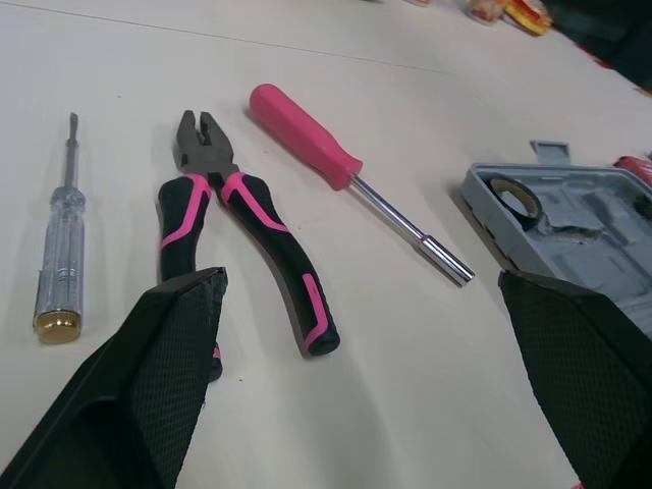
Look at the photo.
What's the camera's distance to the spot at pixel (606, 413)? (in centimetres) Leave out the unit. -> 6.5
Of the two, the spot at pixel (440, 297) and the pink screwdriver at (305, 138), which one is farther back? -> pink screwdriver at (305, 138)
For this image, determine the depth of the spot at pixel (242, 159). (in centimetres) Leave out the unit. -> 22.5
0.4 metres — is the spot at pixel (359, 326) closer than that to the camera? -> yes
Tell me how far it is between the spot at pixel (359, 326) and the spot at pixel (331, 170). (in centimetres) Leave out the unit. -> 9.9
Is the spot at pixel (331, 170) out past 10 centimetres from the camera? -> yes
